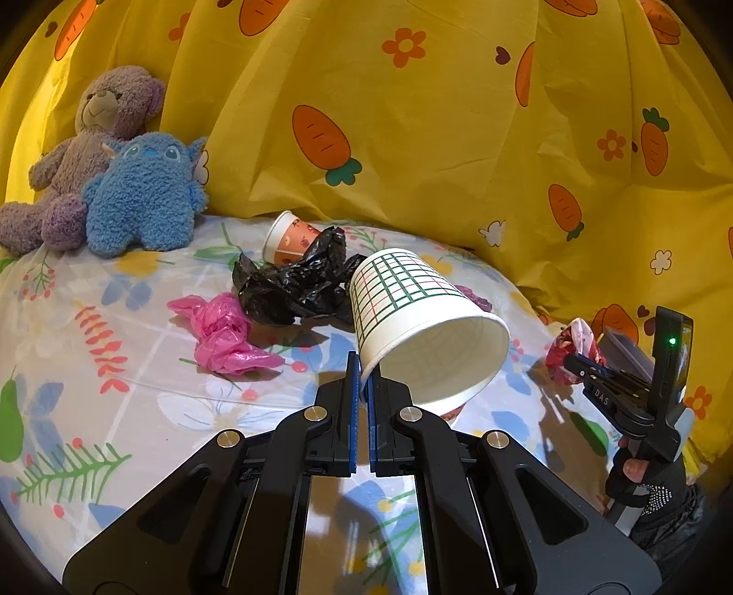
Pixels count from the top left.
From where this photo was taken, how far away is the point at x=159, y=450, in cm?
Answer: 12.6cm
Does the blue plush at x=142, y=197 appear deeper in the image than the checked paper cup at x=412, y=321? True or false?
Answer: True
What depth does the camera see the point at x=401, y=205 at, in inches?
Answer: 18.8in
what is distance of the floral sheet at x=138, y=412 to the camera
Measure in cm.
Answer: 13.9cm
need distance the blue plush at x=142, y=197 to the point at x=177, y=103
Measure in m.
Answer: 0.186m
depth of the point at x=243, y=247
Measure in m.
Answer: 0.358m
